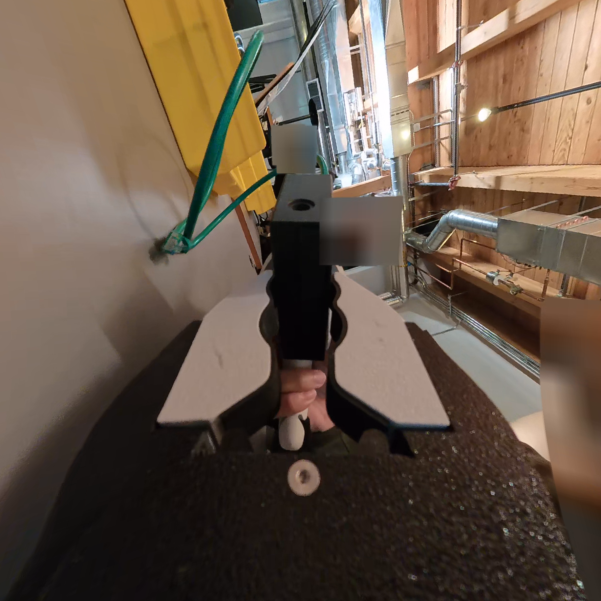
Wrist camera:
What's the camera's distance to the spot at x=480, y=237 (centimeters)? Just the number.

349.2

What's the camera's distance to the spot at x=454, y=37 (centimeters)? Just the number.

297.7

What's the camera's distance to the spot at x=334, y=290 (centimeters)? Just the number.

11.6

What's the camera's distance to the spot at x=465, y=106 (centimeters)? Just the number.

310.5

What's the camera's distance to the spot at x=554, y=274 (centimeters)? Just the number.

274.6

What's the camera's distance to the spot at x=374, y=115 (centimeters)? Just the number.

448.3

